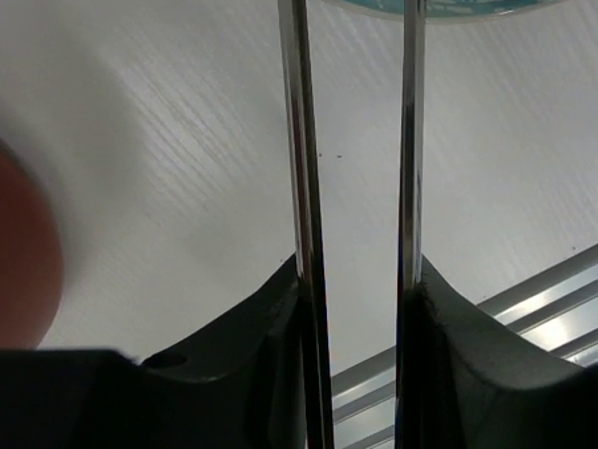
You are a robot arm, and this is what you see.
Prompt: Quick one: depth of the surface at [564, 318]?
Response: Close to 252mm.

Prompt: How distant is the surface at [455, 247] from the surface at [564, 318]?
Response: Roughly 73mm in a straight line.

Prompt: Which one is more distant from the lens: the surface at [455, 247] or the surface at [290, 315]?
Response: Probably the surface at [455, 247].

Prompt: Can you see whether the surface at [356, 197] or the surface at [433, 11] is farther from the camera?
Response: Probably the surface at [356, 197].

